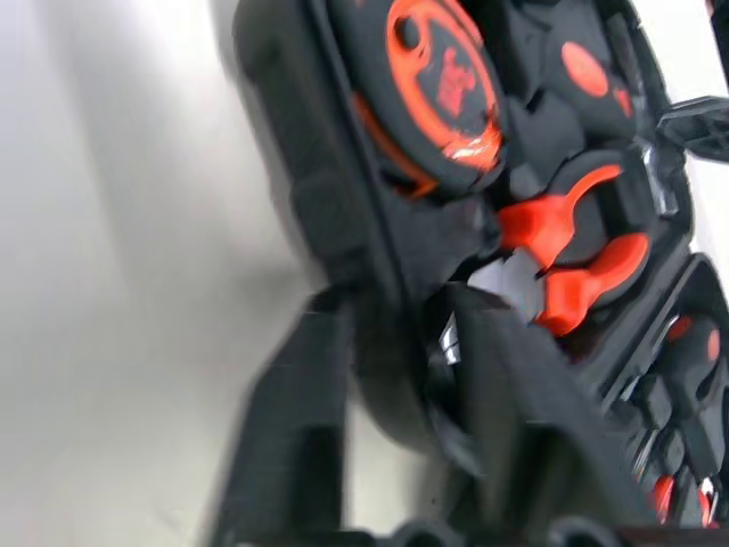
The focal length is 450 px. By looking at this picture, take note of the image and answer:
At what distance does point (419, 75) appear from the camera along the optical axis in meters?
0.109

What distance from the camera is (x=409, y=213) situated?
0.100 meters

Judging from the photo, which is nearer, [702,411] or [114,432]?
[114,432]

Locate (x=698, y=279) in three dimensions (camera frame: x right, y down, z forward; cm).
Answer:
(15.1, 0.2, 19.9)

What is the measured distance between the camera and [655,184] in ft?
0.594

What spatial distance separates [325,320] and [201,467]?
4.0 centimetres

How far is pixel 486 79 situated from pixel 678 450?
0.156m

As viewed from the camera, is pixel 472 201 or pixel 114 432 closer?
pixel 114 432

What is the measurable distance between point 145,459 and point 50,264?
39 mm

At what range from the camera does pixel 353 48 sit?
9.3 centimetres

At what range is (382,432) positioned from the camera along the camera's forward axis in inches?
4.67

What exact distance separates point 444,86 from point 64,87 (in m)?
0.085

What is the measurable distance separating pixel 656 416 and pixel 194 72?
18.4cm

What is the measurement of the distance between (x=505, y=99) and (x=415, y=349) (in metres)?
0.081

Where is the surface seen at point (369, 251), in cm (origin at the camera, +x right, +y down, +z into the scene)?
(0.1, -0.5, 9.0)

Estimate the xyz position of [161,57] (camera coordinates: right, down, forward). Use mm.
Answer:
(-43, -46, 95)

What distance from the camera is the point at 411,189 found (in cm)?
10.4

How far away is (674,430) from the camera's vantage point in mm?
177

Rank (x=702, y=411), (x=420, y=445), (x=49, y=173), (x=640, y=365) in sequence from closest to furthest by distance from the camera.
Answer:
(x=49, y=173) → (x=420, y=445) → (x=640, y=365) → (x=702, y=411)

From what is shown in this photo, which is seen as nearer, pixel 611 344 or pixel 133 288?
pixel 133 288

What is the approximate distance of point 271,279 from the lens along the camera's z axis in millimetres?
105

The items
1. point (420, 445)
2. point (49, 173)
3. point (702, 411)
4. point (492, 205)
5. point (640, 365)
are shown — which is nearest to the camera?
point (49, 173)

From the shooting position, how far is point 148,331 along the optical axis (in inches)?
3.42
